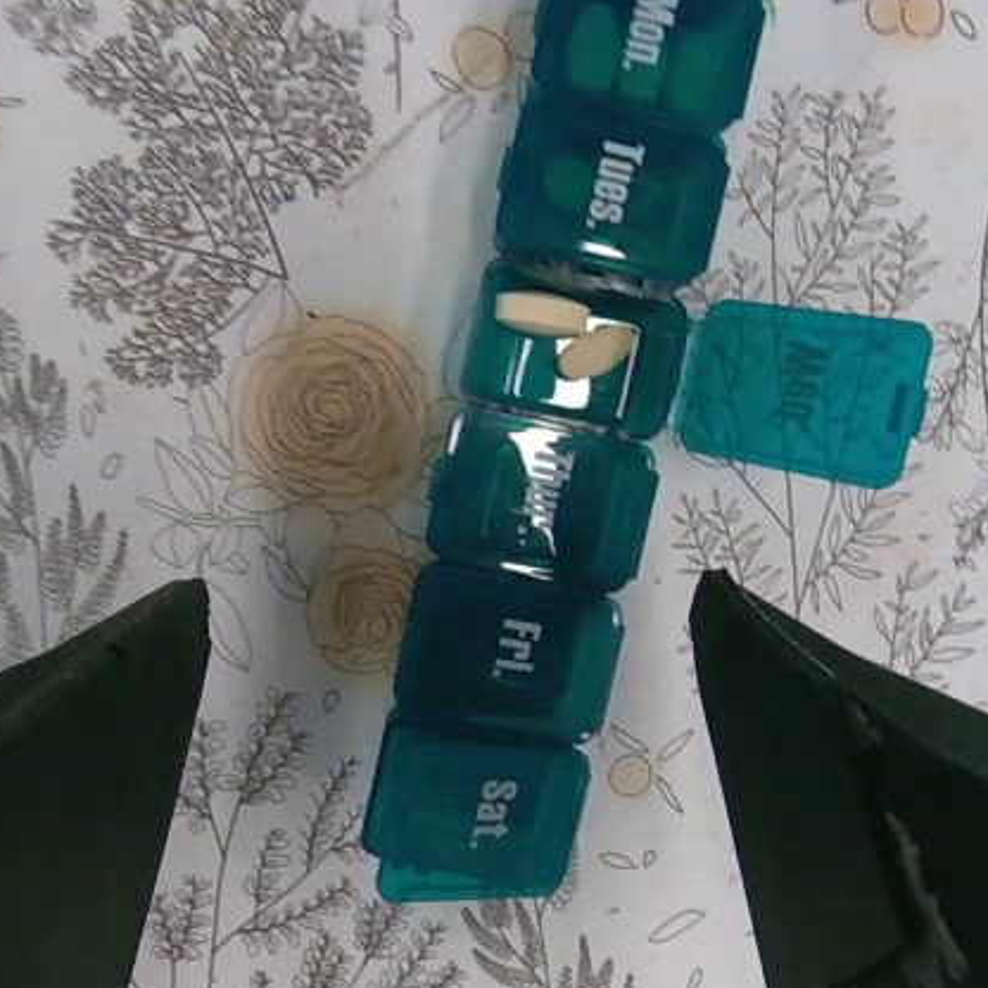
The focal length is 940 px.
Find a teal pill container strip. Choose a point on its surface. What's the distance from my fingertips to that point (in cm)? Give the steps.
Where the fingertips would meet: at (450, 601), depth ~ 14.9 cm
Teal pill container strip: at (609, 191), depth ~ 16.7 cm
Ahead = object depth - fingertip depth = 16.7 - 14.9 = 1.8 cm
Right of the fingertips ~ 2.8 cm
Down from the fingertips ~ -7.1 cm
Total distance = sqrt(ahead**2 + right**2 + down**2) = sqrt(1.8**2 + 2.8**2 + (-7.1)**2) = 7.8 cm
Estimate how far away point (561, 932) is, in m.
0.198
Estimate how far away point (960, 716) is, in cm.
9.1
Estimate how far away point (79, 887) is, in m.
0.099
